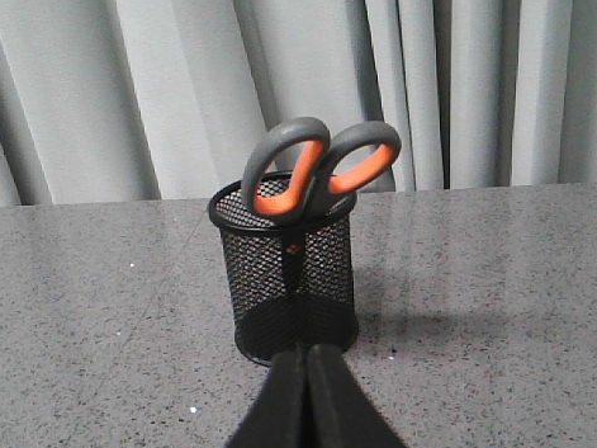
Depth to the bucket near (287, 273), please. Measure in m.
About 0.35m.
Depth check: is the scissors near (318, 166) in front of the spot at (327, 38) from the camera's point of view? (yes/no)
Yes.
is the spot at (96, 114) further away than 0.86m from cam
(yes/no)
No.
Ranking the spot at (171, 52) and the spot at (351, 427) by distance from the camera, which comes out farther?
The spot at (171, 52).
How far back from the lens is the spot at (511, 152)? Measure in m.
About 0.61m.
How long would a straight line from the scissors near (318, 166) to the bucket near (287, 273) be? Measure in m.
About 0.08m.
how far the spot at (327, 38) from the spot at (351, 427)
Measure in m.
About 0.54m.
How far away does the spot at (190, 107) sit from the point where this was shot? Measure in m.
About 0.60m.
